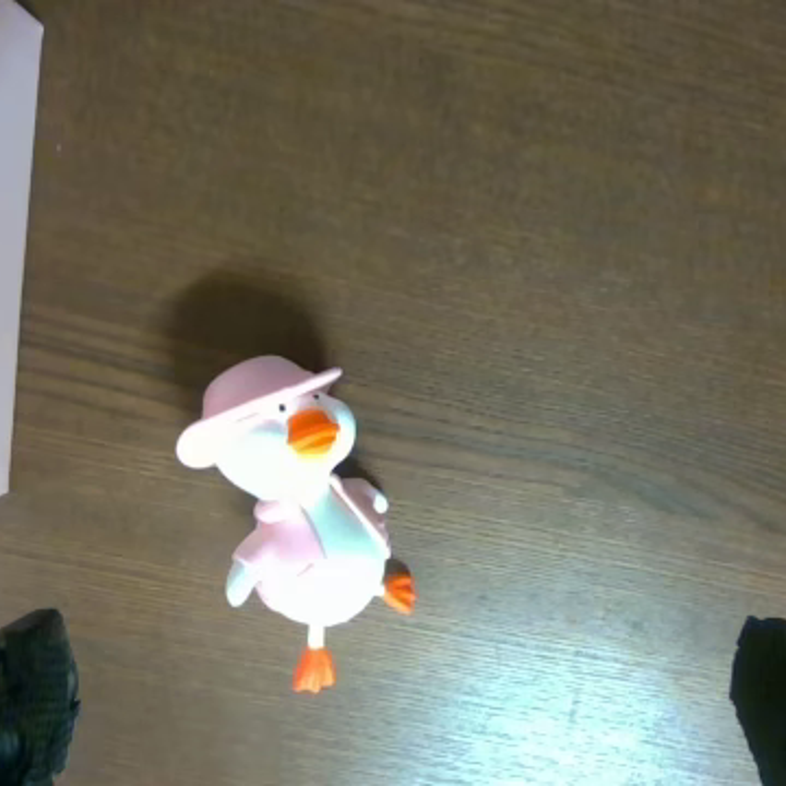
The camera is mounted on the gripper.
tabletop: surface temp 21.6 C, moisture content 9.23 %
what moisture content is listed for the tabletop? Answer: The tabletop's moisture content is listed as 9.23 %.
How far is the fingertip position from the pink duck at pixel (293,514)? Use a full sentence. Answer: The distance from the fingertips to the pink duck at pixel (293,514) is 17.0 cm.
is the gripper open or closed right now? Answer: open
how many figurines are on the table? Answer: just one
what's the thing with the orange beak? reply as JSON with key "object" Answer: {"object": "toy duck"}
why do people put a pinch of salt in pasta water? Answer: It seasons the pasta while it cooks.
